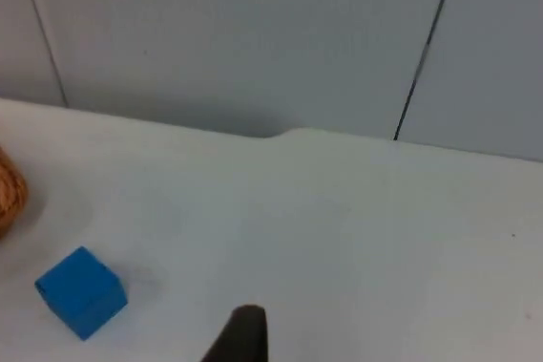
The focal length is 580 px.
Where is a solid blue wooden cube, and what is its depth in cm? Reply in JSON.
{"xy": [80, 291], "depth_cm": 48.3}
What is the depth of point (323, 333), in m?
0.529
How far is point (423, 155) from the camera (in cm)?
67.4
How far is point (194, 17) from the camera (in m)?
0.580
